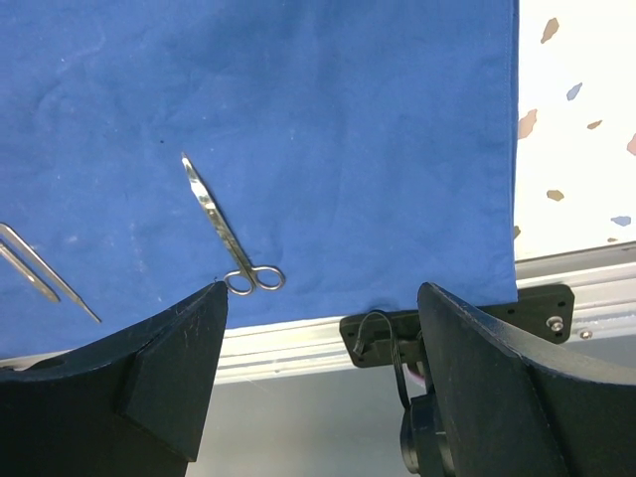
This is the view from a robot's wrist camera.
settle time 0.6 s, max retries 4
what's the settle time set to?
0.6 s
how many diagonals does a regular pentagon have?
5
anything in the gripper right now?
No, it's empty
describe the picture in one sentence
A wrist camera view looking down past two dark gripper fingers at metal scissors and a tweezers-like tool on a blue cloth, with a speckled white surface at the right.
Sideways adjustment for the laid-out scissors at [224, 234]?
78 mm left
how far in front of the tool tip is the laid-out scissors at [224, 234], along the approach
118 mm
